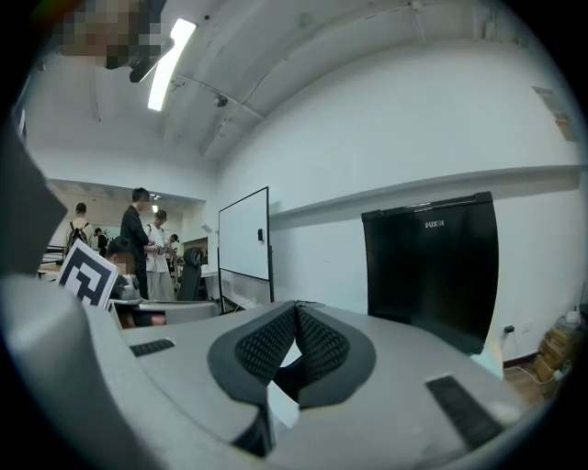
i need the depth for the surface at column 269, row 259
around 1.19 meters
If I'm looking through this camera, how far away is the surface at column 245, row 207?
around 1.48 meters
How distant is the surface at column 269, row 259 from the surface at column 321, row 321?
around 1.16 meters
